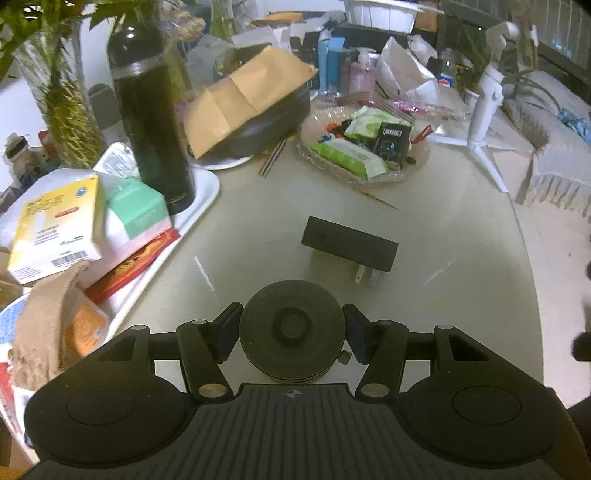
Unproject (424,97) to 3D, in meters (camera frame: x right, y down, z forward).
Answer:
(0.302, -0.341, 0.511)

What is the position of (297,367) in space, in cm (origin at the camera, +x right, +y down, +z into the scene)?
(0.2, 5.8, 12.3)

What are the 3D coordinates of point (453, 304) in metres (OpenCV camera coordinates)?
(0.168, 0.061, 0.249)

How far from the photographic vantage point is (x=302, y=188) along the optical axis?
0.37m

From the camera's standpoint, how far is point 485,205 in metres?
0.35

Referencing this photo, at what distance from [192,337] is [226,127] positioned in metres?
0.31

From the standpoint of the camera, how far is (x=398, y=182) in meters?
0.38

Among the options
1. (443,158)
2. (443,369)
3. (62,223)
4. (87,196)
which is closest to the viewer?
(443,369)

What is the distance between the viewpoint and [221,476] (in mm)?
34

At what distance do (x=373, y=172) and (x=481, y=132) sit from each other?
27.8 centimetres

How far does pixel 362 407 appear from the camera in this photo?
2.10 inches

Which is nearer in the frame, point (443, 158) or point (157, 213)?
point (157, 213)

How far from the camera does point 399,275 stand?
27.6cm

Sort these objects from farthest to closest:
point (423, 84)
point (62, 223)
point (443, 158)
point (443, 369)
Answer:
point (423, 84), point (443, 158), point (62, 223), point (443, 369)

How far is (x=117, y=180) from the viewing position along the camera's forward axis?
282mm

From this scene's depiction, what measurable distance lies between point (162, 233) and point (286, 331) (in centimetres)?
23.3

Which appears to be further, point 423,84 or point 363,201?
point 423,84

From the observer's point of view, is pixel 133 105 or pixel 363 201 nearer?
pixel 133 105

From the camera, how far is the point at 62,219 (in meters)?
0.20

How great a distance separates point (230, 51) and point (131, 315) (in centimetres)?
54.9

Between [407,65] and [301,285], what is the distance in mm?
604

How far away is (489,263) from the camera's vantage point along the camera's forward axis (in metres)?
0.28

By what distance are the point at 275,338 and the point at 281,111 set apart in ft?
1.18
